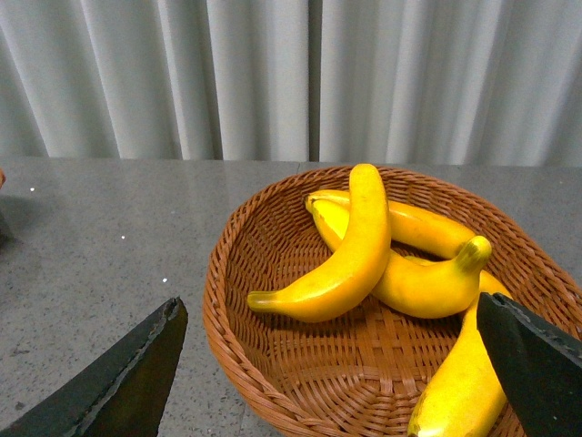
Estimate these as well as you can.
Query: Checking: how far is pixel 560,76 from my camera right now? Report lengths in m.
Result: Looks like 0.541 metres.
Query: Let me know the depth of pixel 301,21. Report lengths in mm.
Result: The camera is 534 millimetres from pixel 301,21.
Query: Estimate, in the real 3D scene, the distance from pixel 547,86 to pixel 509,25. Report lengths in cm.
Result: Looks like 11.4 centimetres.
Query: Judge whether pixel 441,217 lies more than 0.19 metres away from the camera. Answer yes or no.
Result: Yes
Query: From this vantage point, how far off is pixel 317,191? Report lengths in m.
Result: Approximately 0.403 metres.
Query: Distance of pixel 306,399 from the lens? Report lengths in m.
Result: Depth: 0.235 metres.
